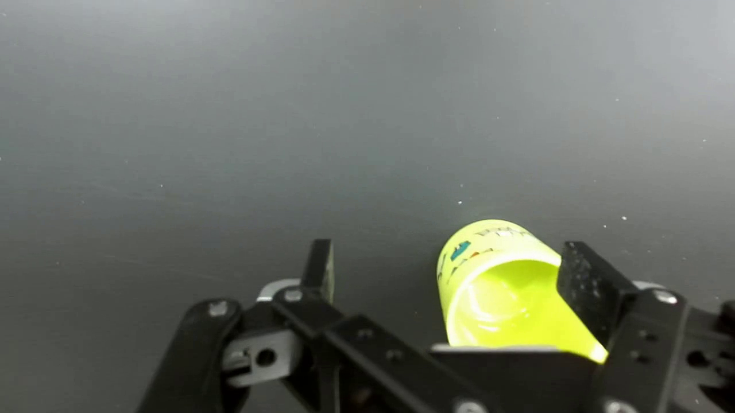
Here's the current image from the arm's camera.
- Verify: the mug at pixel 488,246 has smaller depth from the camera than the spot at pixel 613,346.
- no
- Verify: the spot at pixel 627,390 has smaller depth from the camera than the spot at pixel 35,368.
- yes
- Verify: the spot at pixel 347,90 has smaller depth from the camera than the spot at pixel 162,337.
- yes
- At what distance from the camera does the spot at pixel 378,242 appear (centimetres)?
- 33.3 centimeters
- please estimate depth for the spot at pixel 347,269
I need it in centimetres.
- 33.9 centimeters
